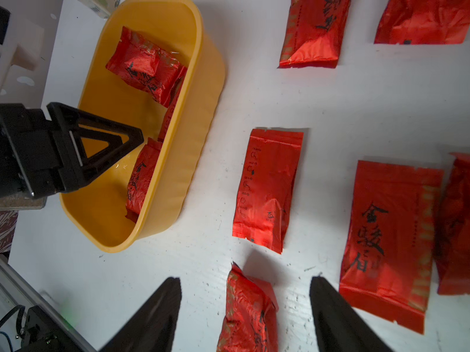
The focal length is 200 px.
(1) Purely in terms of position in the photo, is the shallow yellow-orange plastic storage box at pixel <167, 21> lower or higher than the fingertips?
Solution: The shallow yellow-orange plastic storage box at pixel <167, 21> is higher in the photo.
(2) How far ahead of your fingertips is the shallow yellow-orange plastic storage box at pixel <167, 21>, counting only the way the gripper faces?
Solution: 0.209 meters along the approach axis.
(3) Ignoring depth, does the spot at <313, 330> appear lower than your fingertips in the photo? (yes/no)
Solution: Yes.
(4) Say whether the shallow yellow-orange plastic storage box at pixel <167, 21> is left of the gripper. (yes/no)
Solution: Yes
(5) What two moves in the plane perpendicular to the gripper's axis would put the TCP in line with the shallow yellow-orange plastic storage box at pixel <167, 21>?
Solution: It's 0.089 meters to the left and 0.133 meters up.
